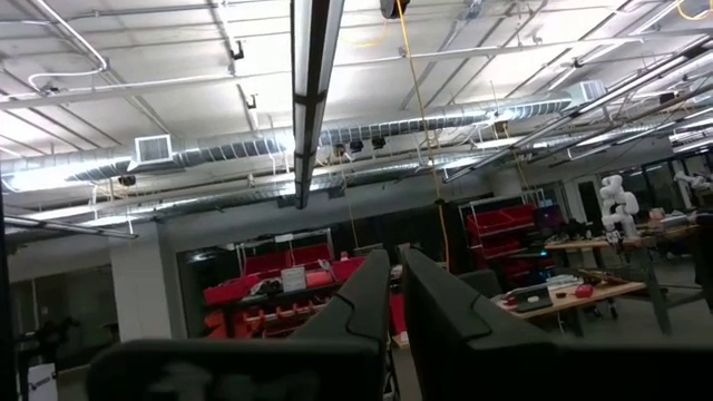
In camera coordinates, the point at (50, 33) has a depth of 7.8 feet.
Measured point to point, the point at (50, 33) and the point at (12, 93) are 2.9 feet apart.
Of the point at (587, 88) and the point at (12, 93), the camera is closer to the point at (12, 93).
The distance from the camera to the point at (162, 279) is 15.6 feet.
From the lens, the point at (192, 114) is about 12.2 feet away.
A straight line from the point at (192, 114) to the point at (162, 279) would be 7.8 feet long.
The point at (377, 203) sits 17.5 feet from the camera.
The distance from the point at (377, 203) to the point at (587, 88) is 10.7 feet.
